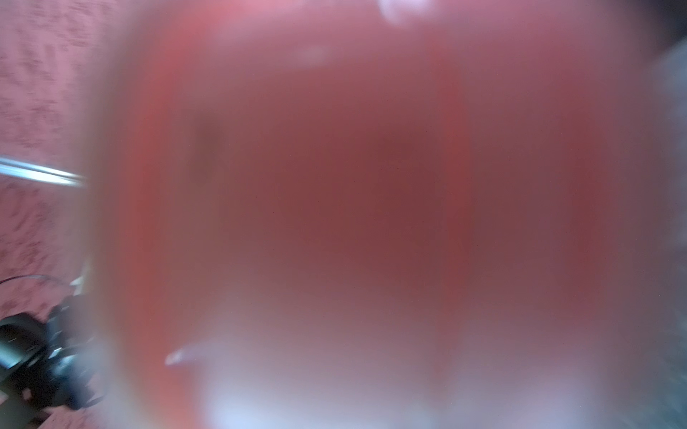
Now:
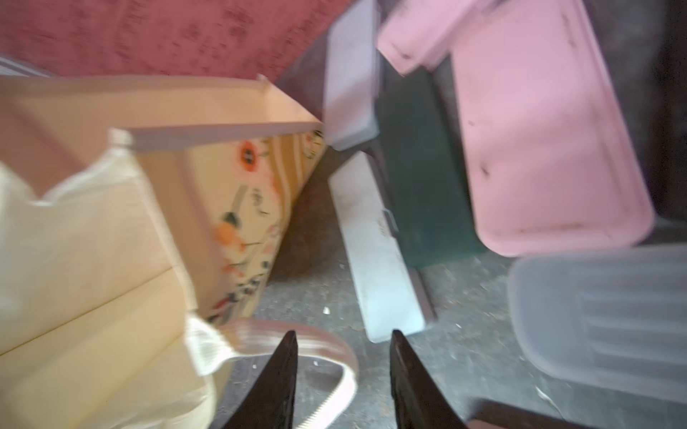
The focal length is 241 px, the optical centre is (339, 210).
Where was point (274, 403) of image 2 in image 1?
on the gripper
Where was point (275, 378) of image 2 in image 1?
on the gripper
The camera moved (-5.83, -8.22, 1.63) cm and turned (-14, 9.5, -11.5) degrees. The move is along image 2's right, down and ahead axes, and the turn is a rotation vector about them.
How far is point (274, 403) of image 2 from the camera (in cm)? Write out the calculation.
In image 1: it moves with the camera, so can't triangulate
Estimated depth ≈ 6.4 cm
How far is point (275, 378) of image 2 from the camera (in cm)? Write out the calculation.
In image 1: it moves with the camera, so can't triangulate
Estimated depth ≈ 7.0 cm
